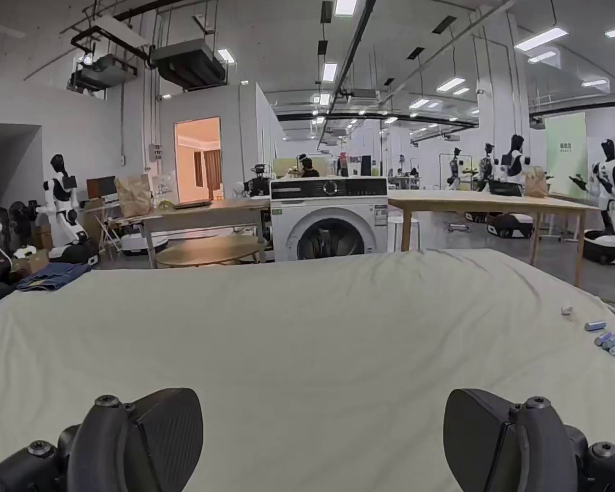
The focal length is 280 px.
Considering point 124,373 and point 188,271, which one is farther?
point 188,271

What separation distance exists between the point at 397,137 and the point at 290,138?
298.8 cm

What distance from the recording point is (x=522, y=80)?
14.877 feet

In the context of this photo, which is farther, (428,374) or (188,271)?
(188,271)

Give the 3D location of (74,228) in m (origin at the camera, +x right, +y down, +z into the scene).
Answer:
(-3.048, -0.277, 2.880)

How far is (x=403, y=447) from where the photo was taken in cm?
24.4

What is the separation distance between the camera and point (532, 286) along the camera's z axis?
60.1 cm

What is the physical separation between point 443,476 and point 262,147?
6.87m

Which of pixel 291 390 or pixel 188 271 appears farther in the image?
pixel 188 271

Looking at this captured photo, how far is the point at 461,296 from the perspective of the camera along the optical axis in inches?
23.29

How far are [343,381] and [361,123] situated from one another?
8.03 m

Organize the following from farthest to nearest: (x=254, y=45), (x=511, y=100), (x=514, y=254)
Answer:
1. (x=254, y=45)
2. (x=511, y=100)
3. (x=514, y=254)

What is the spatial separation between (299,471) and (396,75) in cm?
907.5

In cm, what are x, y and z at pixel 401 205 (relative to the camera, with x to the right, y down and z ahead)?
(47.1, -20.7, 135.7)

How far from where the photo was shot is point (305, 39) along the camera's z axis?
6467mm

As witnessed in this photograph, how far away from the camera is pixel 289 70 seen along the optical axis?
6983 millimetres

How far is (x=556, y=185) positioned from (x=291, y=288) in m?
5.00

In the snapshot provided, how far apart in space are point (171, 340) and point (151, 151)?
6346 mm

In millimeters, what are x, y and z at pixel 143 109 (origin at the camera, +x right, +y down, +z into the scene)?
(-3555, -2969, 4996)

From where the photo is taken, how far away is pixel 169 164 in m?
5.89

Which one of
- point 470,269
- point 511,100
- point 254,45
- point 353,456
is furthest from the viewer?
point 254,45

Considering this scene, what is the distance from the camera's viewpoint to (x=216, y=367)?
1.347 ft

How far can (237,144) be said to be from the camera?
233.82 inches
